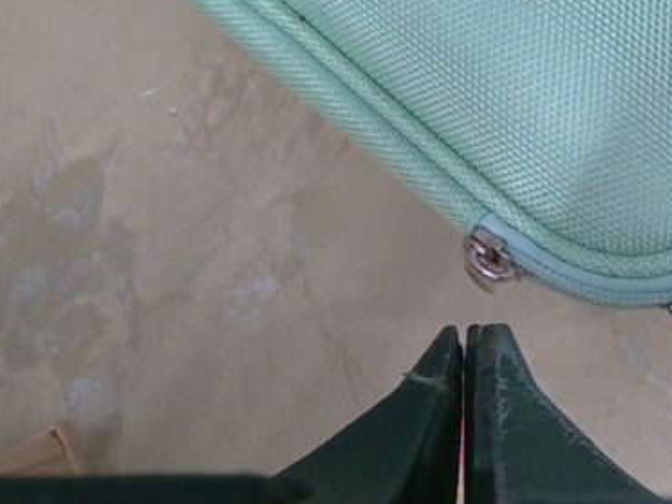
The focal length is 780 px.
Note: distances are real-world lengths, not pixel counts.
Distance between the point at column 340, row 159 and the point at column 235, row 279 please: 2.2 in
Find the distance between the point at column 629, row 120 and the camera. 5.7 in
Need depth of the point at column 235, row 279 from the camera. 11.2 in
